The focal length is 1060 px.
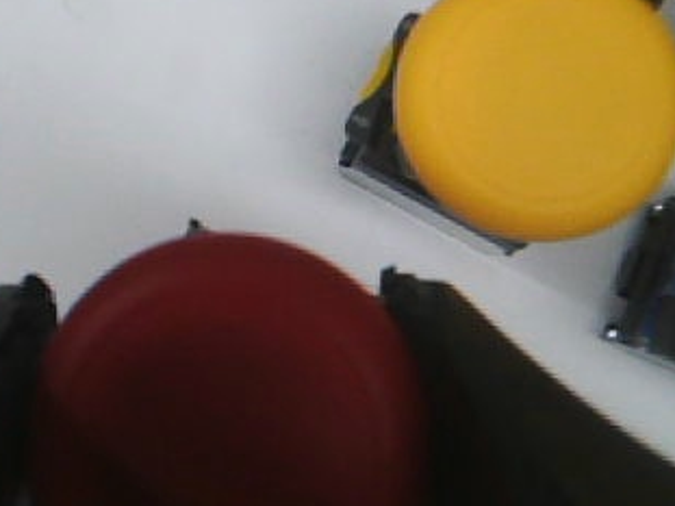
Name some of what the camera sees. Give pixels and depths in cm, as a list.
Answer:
- yellow button [541, 98]: 14.5 cm

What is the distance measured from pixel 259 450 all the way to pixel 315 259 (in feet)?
0.064

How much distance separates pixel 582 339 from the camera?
0.733ft

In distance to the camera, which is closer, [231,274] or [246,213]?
[231,274]

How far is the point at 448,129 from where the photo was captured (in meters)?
0.144

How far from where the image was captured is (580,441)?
0.091 m

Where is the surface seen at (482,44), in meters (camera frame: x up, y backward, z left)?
(0.028, -0.144, -0.020)

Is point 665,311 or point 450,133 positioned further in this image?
point 665,311

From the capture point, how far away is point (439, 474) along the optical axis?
0.351 feet

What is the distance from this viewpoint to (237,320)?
0.102 metres

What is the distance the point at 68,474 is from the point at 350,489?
2.6 cm

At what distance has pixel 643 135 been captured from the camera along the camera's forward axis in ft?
0.480

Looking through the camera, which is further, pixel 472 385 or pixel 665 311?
pixel 665 311

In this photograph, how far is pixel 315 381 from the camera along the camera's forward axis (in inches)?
4.03

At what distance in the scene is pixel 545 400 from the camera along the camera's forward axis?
0.322ft

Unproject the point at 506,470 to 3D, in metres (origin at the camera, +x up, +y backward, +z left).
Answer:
(-0.017, -0.091, -0.013)

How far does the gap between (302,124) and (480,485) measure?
0.132 meters
